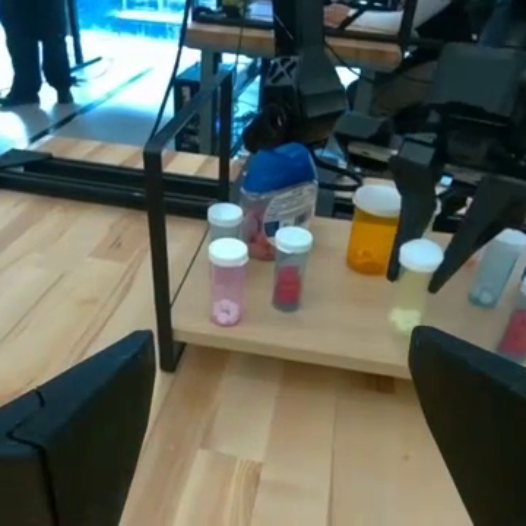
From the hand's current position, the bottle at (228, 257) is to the left.
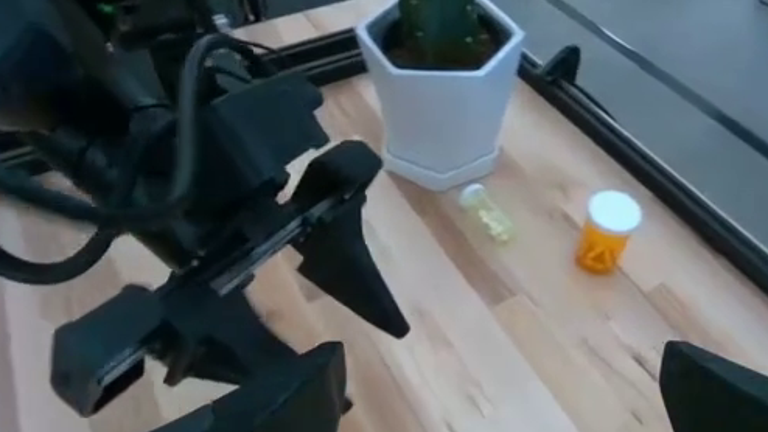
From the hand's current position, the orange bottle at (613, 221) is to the right.
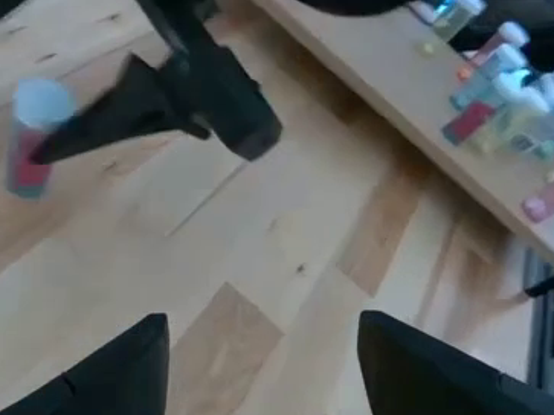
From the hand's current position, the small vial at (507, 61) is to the right.
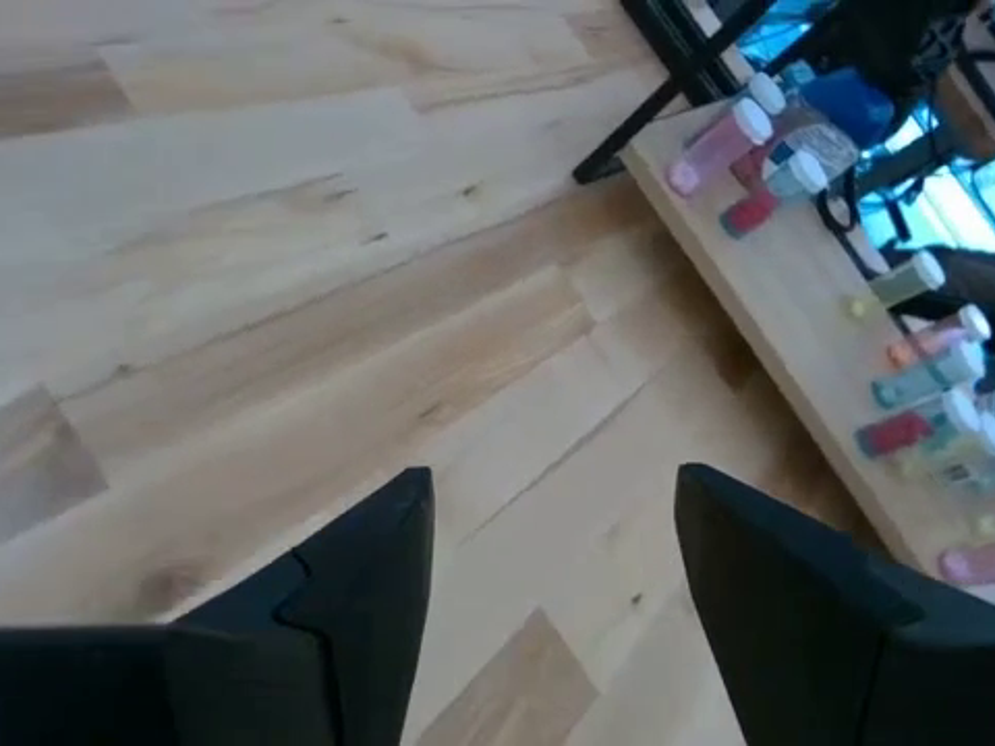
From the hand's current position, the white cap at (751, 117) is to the right.
